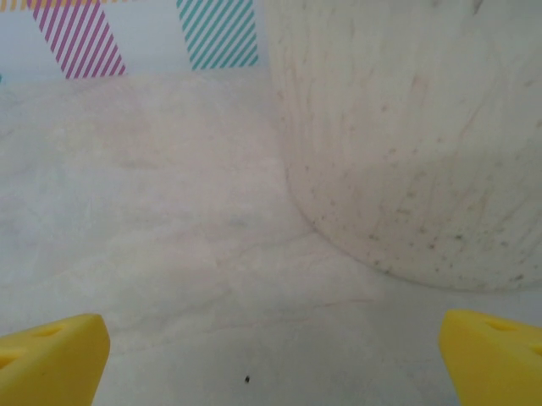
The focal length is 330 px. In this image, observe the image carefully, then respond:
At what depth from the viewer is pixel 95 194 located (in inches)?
10.52

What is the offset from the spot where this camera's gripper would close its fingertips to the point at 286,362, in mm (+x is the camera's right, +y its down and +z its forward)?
(8, 45, 74)

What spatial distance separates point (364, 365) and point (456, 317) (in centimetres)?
9.3

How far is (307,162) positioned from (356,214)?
0.125ft

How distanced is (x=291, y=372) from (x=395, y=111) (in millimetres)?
129

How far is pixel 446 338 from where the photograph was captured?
90 mm

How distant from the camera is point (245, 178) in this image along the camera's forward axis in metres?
0.266

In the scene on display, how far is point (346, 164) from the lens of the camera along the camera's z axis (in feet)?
0.502

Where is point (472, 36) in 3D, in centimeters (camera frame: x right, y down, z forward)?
(5.4, -4.5, 8.8)

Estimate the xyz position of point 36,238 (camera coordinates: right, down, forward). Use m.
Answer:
(-0.167, 0.025, 0.240)

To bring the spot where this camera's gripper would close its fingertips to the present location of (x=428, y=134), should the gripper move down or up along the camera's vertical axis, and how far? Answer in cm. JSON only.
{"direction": "up", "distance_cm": 5.9}

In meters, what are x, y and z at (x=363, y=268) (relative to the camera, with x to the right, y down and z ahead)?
(0.058, 0.039, 0.201)

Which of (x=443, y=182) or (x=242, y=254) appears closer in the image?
(x=443, y=182)

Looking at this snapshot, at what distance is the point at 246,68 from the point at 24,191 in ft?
0.880

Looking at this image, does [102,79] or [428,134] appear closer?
[428,134]

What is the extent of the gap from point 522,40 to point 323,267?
0.484ft

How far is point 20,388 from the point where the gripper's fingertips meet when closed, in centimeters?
5.7

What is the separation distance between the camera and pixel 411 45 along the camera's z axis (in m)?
0.097

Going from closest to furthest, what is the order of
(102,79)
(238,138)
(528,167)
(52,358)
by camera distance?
(52,358), (528,167), (238,138), (102,79)

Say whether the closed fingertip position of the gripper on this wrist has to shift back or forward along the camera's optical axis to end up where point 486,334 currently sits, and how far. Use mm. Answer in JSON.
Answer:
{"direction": "back", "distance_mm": 19}

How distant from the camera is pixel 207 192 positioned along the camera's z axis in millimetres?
258

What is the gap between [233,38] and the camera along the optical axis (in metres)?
0.399

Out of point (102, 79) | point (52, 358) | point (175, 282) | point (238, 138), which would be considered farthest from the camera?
point (102, 79)

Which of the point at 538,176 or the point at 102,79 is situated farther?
the point at 102,79

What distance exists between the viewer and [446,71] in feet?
0.319

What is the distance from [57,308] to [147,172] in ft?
0.407

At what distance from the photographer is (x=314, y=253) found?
211 mm
